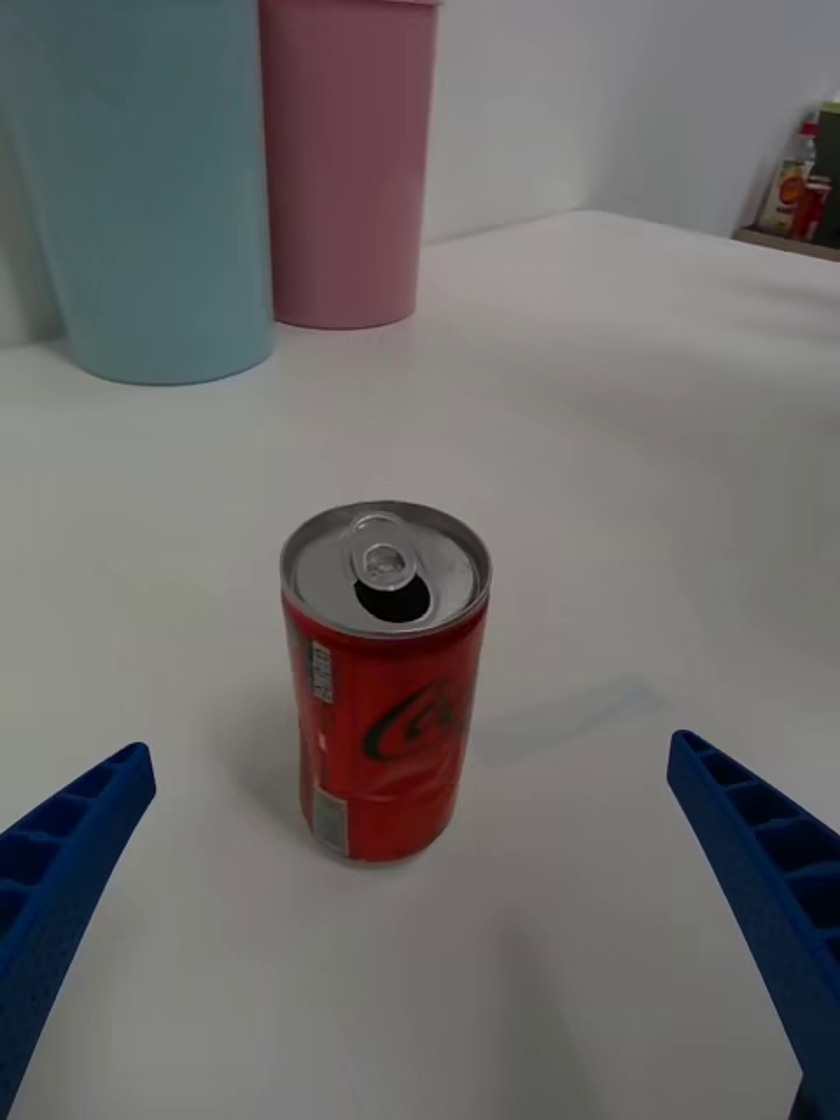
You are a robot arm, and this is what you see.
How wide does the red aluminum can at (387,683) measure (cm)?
4.6 cm.
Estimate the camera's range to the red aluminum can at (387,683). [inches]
6.3 in.
